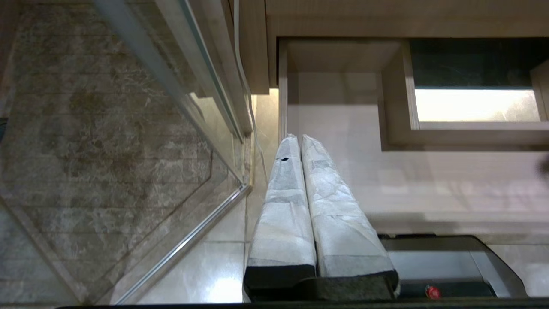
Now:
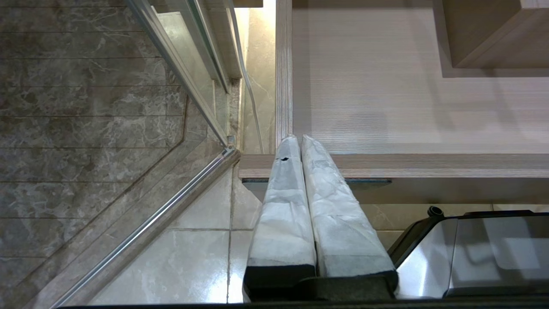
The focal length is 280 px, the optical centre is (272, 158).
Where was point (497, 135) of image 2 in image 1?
[412, 189]
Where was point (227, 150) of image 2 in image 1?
[243, 186]
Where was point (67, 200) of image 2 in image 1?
[129, 221]
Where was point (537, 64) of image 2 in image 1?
[437, 144]
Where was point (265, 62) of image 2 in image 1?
[269, 117]
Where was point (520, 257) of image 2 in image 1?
[421, 262]
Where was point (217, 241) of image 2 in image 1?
[235, 250]
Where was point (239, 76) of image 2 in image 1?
[251, 130]
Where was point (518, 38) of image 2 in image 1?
[418, 137]
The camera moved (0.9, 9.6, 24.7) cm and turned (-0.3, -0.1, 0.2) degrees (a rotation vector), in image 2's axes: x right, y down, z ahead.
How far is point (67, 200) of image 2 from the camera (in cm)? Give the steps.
Same point in image 1: (129, 221)
Lens distortion: small
With the camera's turn undone = (129, 221) rotated by (0.3, 0.1, -0.2) degrees = (130, 220)
Disparity in x = 130 − 67 = 63 px
Pixels from centre = 130 − 272 = -142 px
Depth = (focal length × move right − pixels from centre × move ahead) ÷ disparity = (280 × 0.9 − (-142) × 24.7) ÷ 63 = (252 − (-3507.4)) ÷ 63 = 3759.4 ÷ 63 = 59.7 cm
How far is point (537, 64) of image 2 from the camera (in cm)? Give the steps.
Same point in image 1: (437, 144)
Lens distortion: small
With the camera's turn undone = (437, 144) rotated by (0.3, 0.1, -0.2) degrees = (438, 142)
Disparity in x = 438 − 537 = -99 px
Pixels from centre = 438 − 272 = 166 px
Depth = (focal length × move right − pixels from centre × move ahead) ÷ disparity = (280 × 0.9 − 166 × 24.7) ÷ (-99) = (252 − 4100.2) ÷ (-99) = -3848.2 ÷ (-99) = 38.9 cm
